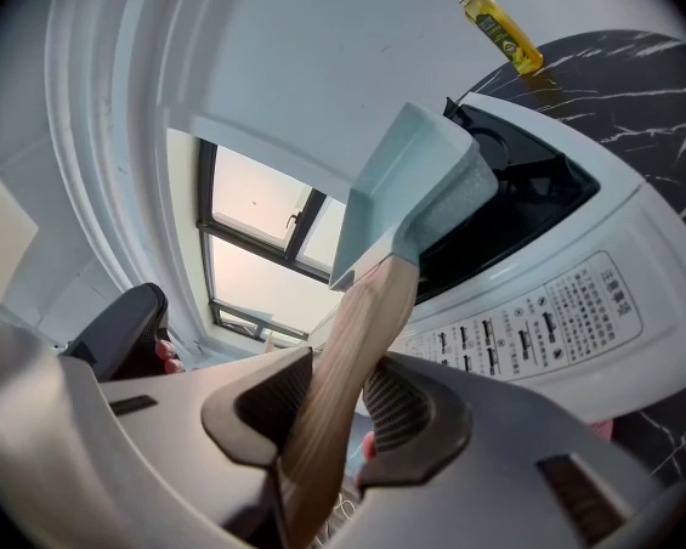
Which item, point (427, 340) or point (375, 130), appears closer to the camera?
point (427, 340)

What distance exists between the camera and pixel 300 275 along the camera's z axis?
190.8cm

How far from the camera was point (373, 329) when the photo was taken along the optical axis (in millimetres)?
81

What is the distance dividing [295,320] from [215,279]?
4.308 feet

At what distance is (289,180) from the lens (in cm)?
113.2

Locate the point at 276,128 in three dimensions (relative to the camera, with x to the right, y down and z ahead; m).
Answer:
(-0.297, -0.641, 0.644)

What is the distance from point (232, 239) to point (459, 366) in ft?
5.94

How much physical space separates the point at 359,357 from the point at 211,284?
2.84m

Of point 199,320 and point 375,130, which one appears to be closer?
point 375,130

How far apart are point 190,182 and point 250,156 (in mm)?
747

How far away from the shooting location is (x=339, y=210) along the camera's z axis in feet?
4.27

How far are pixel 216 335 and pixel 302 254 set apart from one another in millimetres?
2978

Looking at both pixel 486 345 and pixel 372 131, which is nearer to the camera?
pixel 486 345

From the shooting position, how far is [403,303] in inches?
3.38

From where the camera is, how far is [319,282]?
77.55 inches

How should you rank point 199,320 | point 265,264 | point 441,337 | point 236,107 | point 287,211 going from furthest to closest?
point 199,320 > point 265,264 > point 287,211 > point 236,107 > point 441,337

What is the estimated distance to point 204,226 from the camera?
54.95 inches

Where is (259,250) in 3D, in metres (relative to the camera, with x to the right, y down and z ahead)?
(-0.769, -0.211, 1.590)

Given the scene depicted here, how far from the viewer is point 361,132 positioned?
64.2cm

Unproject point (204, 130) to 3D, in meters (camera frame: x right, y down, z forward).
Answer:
(-0.673, -0.682, 0.608)

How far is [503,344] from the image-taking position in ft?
0.25

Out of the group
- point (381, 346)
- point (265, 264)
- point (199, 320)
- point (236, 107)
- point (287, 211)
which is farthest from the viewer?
point (199, 320)

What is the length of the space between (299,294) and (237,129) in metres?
1.82
